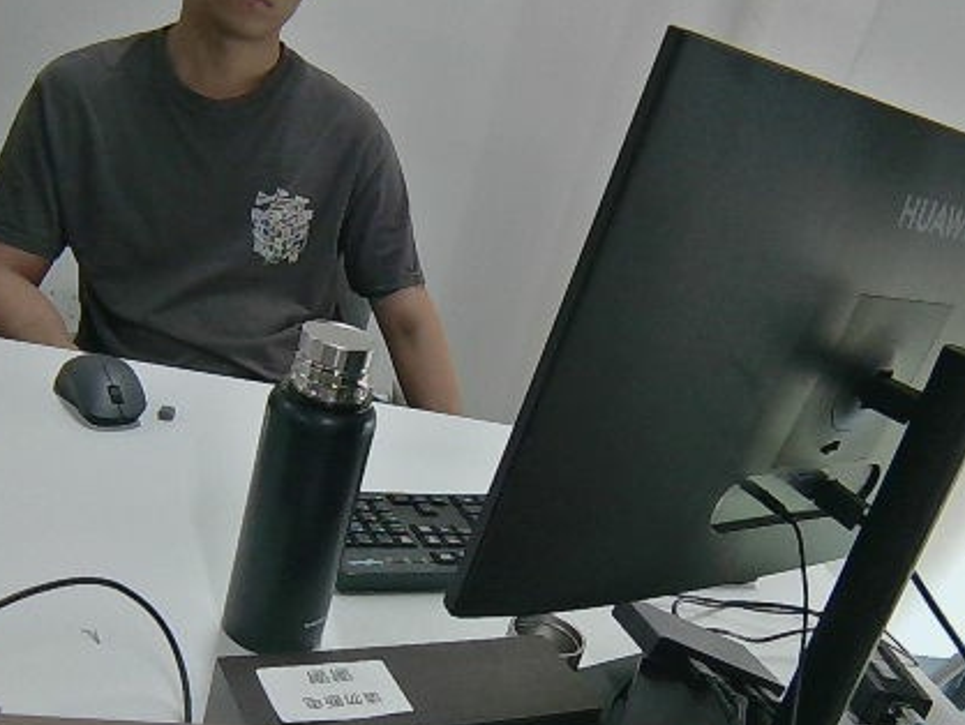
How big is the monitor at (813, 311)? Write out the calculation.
Actual span ≈ 31.3 cm
Opposite edges: (707, 585), (893, 107)
Span in the image = √((893 - 707)² + (585 - 107)²) = 513 px
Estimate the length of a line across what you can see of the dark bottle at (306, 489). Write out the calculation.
Actual span ≈ 6.6 cm
Opposite edges: (252, 476), (353, 501)
Span in the image = √((353 - 252)² + (501 - 476)²) = 104 px
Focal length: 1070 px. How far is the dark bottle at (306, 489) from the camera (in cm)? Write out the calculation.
Depth = focal length × actual span / span in the image = 1070 × 6.6 / 104 = 67.9 cm
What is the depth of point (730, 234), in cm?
53.0
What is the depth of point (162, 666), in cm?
69.5
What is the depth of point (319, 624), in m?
0.75
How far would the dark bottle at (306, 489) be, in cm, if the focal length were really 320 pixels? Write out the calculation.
Depth = focal length × actual span / span in the image = 320 × 6.6 / 104 = 20.3 cm
